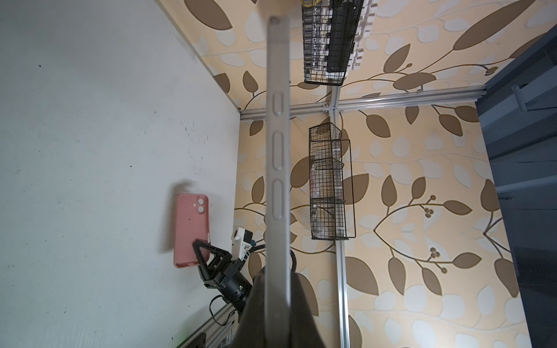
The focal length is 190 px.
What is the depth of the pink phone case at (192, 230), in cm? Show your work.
Physical size: about 8.2 cm
Endpoints: (176, 230), (209, 231)
Size in pixels = sqrt((209 - 176)^2 + (231 - 230)^2) = 33 px
Depth = focal length * physical size / size in pixels = 190 * 8.2 / 33 = 47.2 cm
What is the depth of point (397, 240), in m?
0.693
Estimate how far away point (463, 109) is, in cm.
75.3
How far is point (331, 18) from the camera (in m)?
0.324
